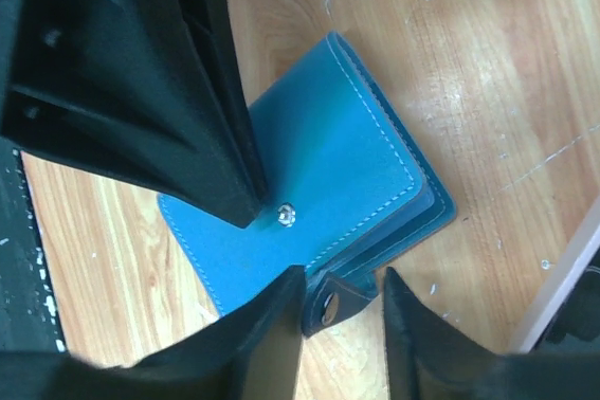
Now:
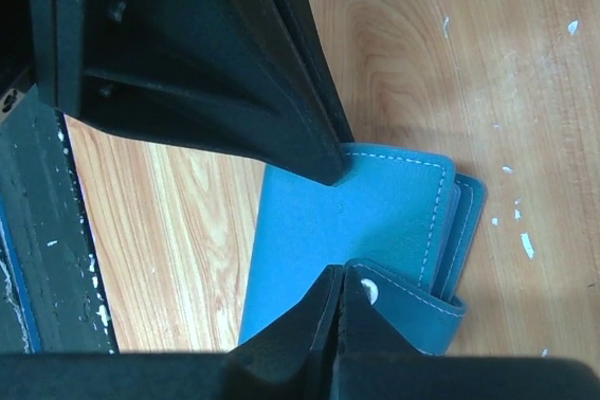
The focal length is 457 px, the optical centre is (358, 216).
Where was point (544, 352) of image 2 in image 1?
[433, 288]
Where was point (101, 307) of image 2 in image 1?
[48, 298]
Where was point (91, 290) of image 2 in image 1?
[39, 282]
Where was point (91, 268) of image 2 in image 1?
[39, 261]
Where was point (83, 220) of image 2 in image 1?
[31, 216]
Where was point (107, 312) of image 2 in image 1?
[54, 302]
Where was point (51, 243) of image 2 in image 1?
[2, 242]
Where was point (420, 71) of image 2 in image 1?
[309, 45]
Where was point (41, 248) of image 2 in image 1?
out of view
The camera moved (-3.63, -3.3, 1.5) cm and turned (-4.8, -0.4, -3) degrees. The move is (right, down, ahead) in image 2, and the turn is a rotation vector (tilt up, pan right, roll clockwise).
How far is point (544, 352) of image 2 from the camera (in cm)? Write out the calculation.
In image 1: (433, 288)
Lens distortion: small
Corrected for the turn = (433, 288) rotated by (4.8, 0.4, 3) degrees = (433, 253)
Shift in x = 433 - 544 = -111 px
Pixels from centre = 433 - 358 = 75 px
Depth = (focal length * move right - pixels from centre * move ahead) / shift = (457 * (-3.63) - 75 * 1.5) / (-111) = (-1658.91 - 112.5) / (-111) = -1771.41 / (-111) = 16.0 cm
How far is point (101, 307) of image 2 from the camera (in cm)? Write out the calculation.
In image 1: (48, 298)
Lens distortion: small
Corrected for the turn = (48, 298) rotated by (4.8, 0.4, 3) degrees = (53, 243)
Shift in y = 243 - 307 = -64 px
Pixels from centre = 243 - 216 = 27 px
Depth = (focal length * move down - pixels from centre * move ahead) / shift = (457 * (-3.3) - 27 * 1.5) / (-64) = (-1508.1 - 40.5) / (-64) = -1548.6 / (-64) = 24.2 cm
